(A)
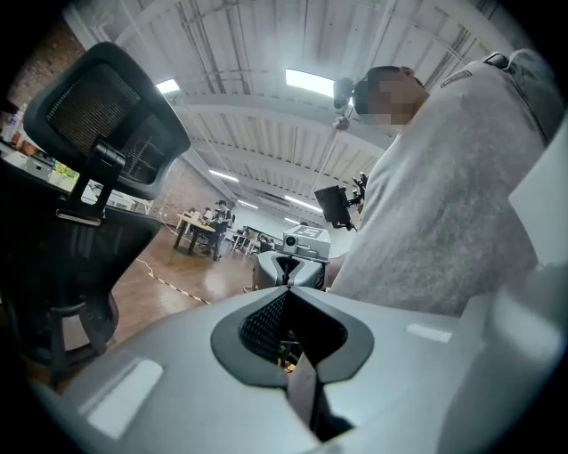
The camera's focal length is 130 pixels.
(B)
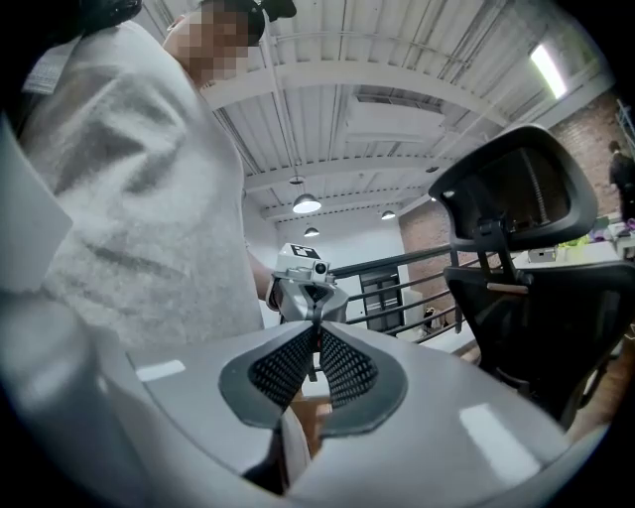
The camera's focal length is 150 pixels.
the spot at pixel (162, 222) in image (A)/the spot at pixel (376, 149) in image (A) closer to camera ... the spot at pixel (376, 149) in image (A)
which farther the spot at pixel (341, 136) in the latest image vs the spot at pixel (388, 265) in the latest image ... the spot at pixel (341, 136) in the latest image
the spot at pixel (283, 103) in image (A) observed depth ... 5.1 feet
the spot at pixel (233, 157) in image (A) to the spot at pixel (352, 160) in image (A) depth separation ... 3.6 feet
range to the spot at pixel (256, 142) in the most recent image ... 6.4 feet
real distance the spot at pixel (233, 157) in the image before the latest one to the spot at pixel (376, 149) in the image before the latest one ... 11.2 feet
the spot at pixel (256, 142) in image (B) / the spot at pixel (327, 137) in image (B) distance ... 3.8 feet
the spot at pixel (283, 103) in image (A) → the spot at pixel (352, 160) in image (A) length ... 5.4 feet
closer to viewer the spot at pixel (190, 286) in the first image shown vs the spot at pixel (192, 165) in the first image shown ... the spot at pixel (190, 286) in the first image shown
